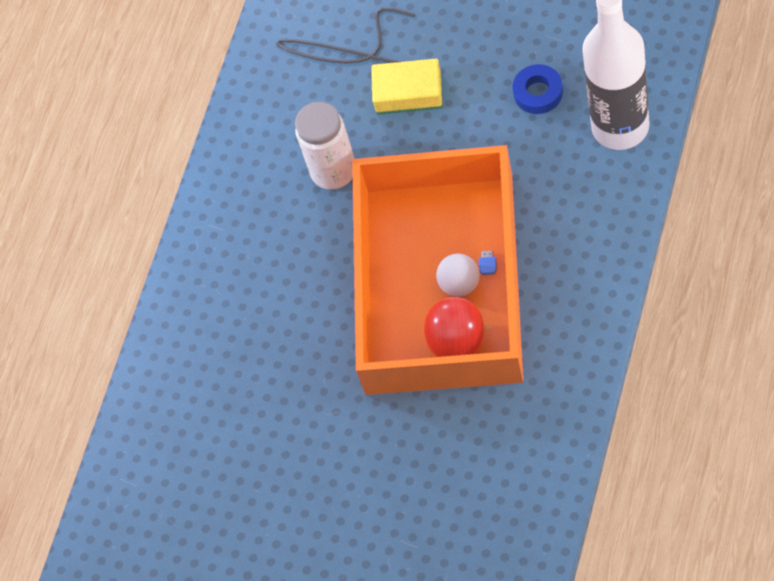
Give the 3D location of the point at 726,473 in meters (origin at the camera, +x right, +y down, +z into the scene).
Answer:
(0.565, 0.304, 3.657)

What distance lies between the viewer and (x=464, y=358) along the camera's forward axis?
2.69 metres

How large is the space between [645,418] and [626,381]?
76 millimetres

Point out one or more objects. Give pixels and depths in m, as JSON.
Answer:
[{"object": "ball", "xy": [457, 274], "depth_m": 2.764}]

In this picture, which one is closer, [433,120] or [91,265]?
[433,120]

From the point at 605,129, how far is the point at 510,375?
0.36 metres

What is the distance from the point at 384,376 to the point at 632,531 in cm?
104.5

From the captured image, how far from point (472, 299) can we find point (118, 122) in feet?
4.93

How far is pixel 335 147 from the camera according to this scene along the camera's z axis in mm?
2817

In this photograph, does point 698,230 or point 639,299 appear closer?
point 639,299

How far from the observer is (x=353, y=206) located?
9.203 ft

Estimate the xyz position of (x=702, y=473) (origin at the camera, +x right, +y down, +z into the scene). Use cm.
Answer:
(52.6, 30.6, 366.2)

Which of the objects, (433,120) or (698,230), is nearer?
(433,120)

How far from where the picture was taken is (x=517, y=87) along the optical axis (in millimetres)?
2915

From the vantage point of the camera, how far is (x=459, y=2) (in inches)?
118.54

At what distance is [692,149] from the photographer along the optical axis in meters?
3.94

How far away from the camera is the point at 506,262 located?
2739mm

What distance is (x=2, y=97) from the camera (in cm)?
419.8
